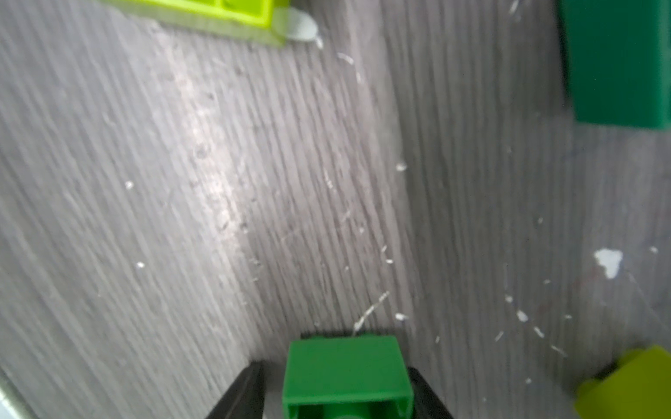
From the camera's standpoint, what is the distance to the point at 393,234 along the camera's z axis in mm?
81

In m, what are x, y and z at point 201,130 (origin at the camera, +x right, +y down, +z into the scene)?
(-0.033, -0.018, 0.072)

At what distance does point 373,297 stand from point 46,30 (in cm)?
10.0

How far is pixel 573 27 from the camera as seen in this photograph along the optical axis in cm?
6.2

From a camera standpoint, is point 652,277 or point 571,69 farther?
point 652,277

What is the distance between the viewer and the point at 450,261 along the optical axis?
0.276ft

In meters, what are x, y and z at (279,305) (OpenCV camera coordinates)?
(-0.017, 0.027, 0.088)

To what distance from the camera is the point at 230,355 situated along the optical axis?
0.306 ft

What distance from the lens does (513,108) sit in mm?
72

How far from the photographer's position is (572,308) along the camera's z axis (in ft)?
0.29

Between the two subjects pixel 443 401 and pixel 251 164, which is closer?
pixel 251 164

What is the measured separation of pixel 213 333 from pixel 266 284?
0.079ft

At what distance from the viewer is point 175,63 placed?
0.07 meters

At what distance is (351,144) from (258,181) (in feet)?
0.08

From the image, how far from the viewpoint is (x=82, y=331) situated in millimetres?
90

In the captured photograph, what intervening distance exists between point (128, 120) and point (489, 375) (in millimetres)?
128
